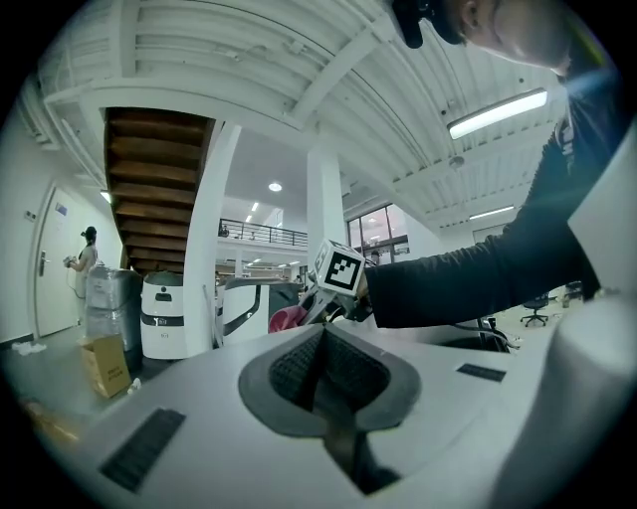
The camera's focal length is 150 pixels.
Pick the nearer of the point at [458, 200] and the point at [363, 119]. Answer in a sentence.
Between the point at [458, 200] and the point at [363, 119], the one that comes first in depth is the point at [363, 119].
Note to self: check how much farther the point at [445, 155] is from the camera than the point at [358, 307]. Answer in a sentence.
Seen from the camera, the point at [445, 155] lies further off than the point at [358, 307] by about 4.4 feet.
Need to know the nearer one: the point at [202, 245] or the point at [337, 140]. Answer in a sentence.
Of the point at [202, 245] and the point at [337, 140], nearest the camera position is the point at [202, 245].
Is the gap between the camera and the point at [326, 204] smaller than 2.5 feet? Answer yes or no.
No
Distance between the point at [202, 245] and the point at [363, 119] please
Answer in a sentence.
The distance of the point at [202, 245] from the point at [363, 119] is about 6.4 feet.
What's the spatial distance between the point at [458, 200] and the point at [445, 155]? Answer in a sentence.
The distance separating the point at [458, 200] and the point at [445, 155] is roughly 6.2 feet.
